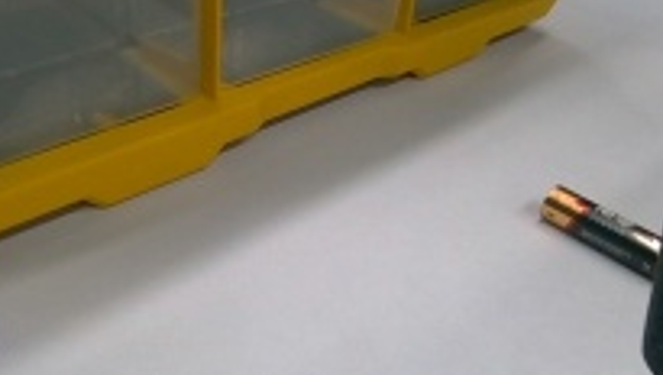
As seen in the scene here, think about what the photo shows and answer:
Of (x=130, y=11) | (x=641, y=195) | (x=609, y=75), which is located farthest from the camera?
(x=609, y=75)

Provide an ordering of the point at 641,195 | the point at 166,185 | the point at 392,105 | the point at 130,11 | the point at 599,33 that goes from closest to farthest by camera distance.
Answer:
the point at 130,11 < the point at 166,185 < the point at 641,195 < the point at 392,105 < the point at 599,33

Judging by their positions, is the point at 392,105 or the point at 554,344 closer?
the point at 554,344

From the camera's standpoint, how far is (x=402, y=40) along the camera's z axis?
356 millimetres

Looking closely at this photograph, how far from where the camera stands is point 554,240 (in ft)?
0.893

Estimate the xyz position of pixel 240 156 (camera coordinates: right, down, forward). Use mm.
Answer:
(-39, -13, 297)

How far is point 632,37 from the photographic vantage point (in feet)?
1.490

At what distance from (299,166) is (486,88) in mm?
128

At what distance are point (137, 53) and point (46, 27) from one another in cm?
3.9

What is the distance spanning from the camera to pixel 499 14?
0.403 metres

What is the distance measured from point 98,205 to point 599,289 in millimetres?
181

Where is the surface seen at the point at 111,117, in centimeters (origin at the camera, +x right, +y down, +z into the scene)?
(-8.3, -2.6, 25.6)

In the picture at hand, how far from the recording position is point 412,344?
220 mm

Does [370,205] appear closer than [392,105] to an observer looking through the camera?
Yes

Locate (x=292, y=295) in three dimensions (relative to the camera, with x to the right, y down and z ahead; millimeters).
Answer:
(-13, 36, 231)

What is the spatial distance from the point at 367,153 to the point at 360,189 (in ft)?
0.094

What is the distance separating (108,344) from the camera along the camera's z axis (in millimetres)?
203

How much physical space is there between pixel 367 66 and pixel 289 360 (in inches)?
6.85

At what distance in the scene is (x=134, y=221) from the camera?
0.252 metres

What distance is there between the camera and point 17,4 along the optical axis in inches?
8.24

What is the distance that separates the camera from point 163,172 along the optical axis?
0.267m

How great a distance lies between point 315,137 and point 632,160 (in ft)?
0.458
